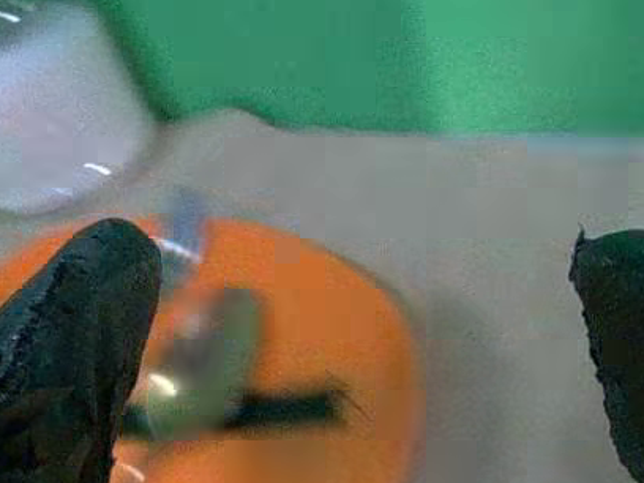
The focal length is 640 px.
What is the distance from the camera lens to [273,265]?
28.6 cm

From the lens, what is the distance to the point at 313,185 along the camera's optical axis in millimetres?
335

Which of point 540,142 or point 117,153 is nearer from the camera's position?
point 540,142

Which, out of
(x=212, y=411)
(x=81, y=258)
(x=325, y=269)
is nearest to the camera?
(x=81, y=258)

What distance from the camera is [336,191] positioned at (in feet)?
1.067

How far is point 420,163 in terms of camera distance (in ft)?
1.066

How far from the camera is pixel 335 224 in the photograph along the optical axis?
307 millimetres

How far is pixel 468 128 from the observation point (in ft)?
1.065

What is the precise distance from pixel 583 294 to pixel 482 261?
17.0cm

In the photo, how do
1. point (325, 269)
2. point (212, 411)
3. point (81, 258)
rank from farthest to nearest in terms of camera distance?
1. point (325, 269)
2. point (212, 411)
3. point (81, 258)

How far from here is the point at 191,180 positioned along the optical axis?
36.2 cm

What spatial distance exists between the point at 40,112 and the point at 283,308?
182 mm

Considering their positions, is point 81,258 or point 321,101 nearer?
point 81,258

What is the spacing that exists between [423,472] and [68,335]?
16.1 centimetres

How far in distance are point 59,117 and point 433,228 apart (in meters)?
0.212

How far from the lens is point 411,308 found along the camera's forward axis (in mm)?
258

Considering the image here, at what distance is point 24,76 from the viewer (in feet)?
1.081

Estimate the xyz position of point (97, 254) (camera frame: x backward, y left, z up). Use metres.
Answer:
(-0.086, 0.030, -0.002)

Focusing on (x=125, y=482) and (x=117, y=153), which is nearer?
(x=125, y=482)

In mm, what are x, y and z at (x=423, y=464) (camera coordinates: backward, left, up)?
(-209, -33, -72)

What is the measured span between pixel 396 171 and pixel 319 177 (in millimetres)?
41

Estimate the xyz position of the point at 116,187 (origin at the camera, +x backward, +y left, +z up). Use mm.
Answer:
(-379, 123, 33)

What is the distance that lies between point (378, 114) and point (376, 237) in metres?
0.084
